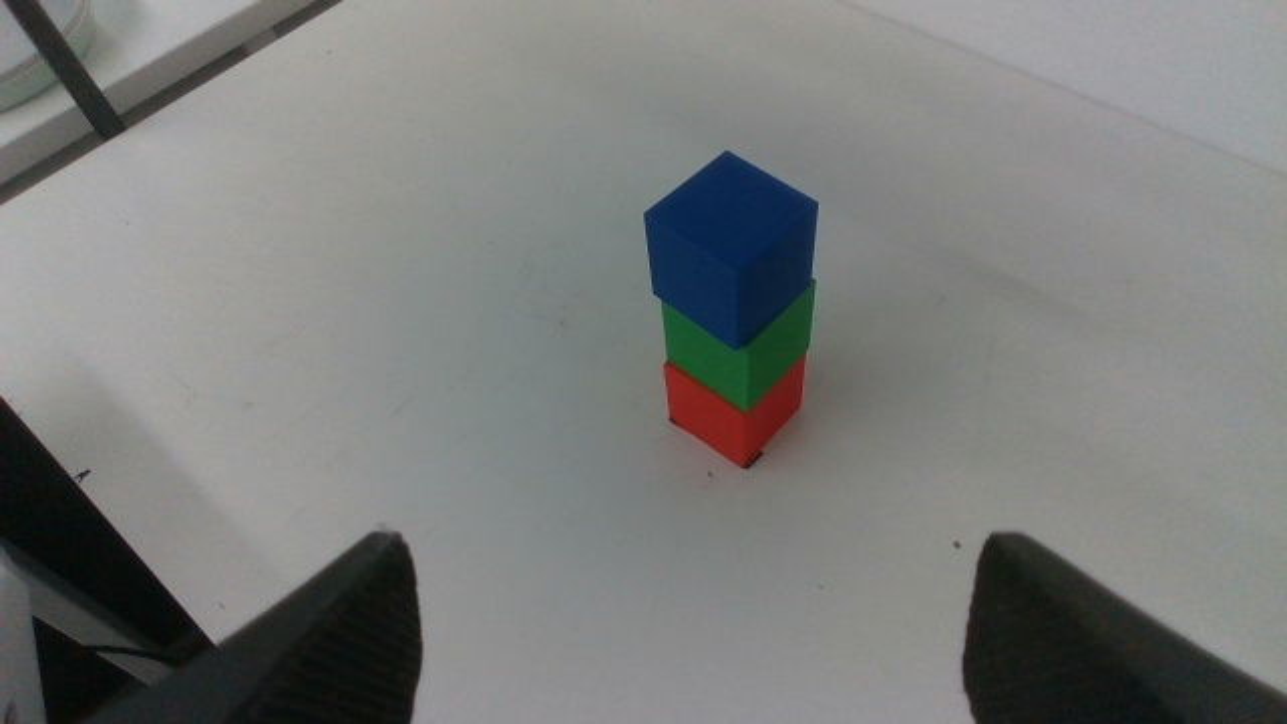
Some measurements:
Query: Measured side to side, is the blue cube at column 730, row 228 larger than 4 cm? Yes or no?
Result: yes
Query: How far is the green cube at column 739, row 373 from the blue cube at column 730, row 228? Use cm.
Result: 7.7
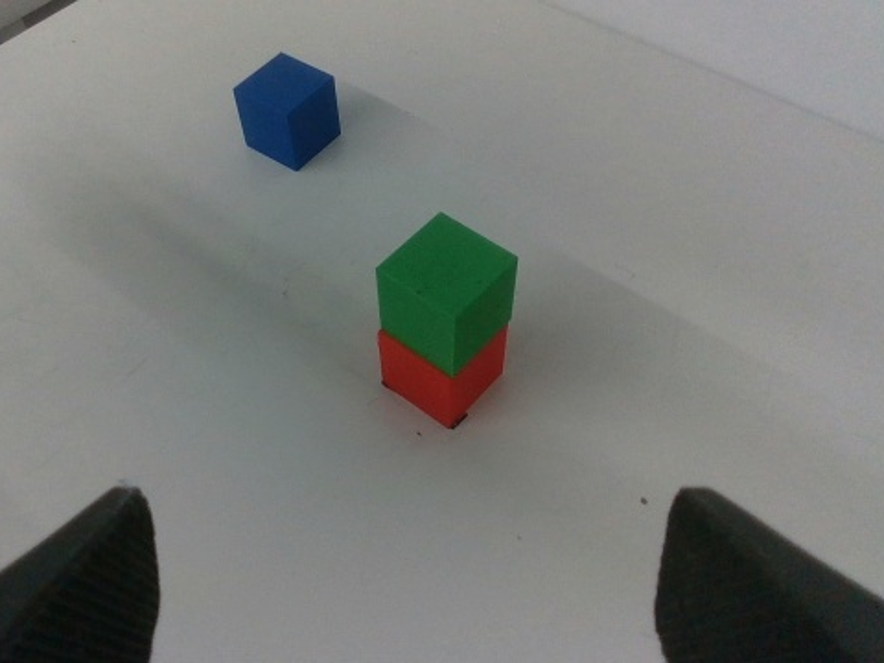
Query: Measured side to side, is the green cube at column 446, row 275 larger than 5 cm? Yes or no?
Result: yes
Query: How far is the green cube at column 446, row 275 from the blue cube at column 286, row 100? Use cm.
Result: 22.3
